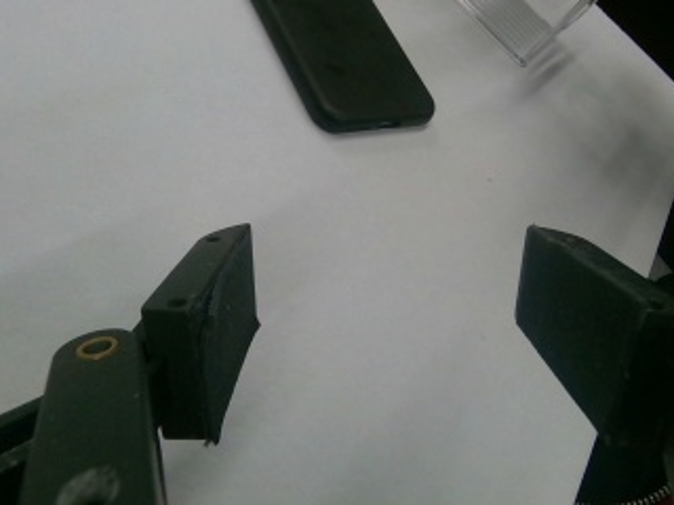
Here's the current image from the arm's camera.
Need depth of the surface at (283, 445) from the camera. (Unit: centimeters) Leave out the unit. 14.5
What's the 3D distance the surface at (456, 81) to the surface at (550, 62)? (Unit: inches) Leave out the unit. 5.1
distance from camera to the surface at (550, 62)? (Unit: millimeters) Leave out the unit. 362
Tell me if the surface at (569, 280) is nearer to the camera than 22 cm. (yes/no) yes
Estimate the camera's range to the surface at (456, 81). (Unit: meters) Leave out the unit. 0.287
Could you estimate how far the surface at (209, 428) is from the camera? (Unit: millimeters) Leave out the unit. 75
